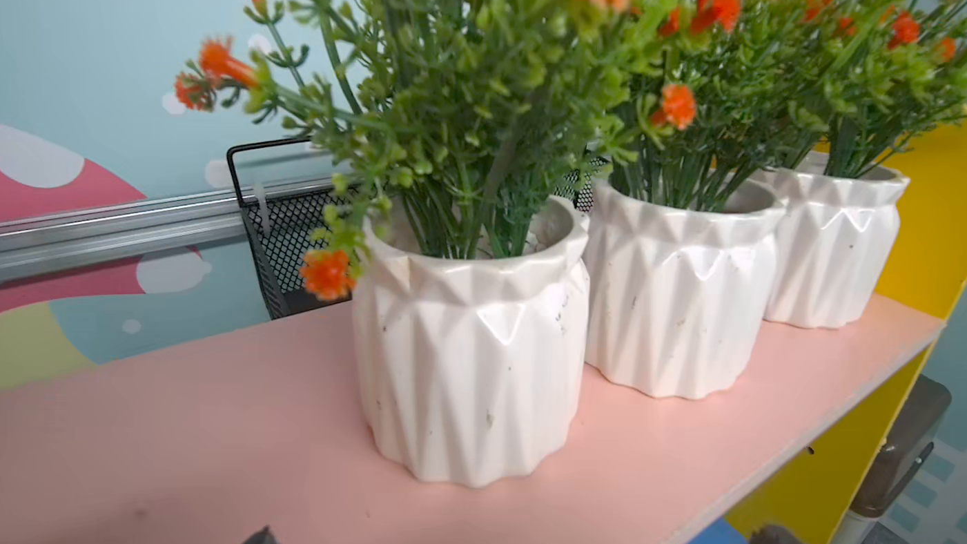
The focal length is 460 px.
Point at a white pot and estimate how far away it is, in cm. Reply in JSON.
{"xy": [680, 268], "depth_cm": 18.7}
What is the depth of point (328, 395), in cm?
20.4
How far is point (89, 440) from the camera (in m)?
0.177
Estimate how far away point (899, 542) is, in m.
0.605
